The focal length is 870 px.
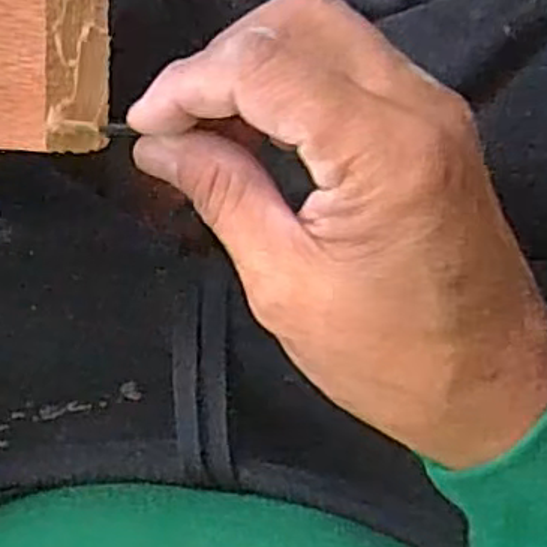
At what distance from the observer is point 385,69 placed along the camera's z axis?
0.247m

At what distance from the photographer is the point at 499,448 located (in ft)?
0.827

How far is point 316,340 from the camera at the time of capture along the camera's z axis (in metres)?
0.253

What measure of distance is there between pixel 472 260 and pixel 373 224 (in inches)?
1.17

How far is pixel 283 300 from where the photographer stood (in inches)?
9.93

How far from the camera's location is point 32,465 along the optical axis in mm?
339

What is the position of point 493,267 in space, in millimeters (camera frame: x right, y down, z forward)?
(59, -2, 246)

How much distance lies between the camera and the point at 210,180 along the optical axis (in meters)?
0.261

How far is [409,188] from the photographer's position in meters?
0.225

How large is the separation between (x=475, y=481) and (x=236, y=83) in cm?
13.6

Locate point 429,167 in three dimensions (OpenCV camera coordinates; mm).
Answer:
(39, -27, 225)

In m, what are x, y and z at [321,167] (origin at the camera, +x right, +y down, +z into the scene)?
(0.012, -0.029, 0.233)

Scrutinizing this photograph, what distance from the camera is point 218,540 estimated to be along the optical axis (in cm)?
30.3

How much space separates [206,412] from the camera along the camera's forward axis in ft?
1.039

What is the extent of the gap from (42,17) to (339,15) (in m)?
0.087

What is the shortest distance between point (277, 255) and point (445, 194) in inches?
2.02
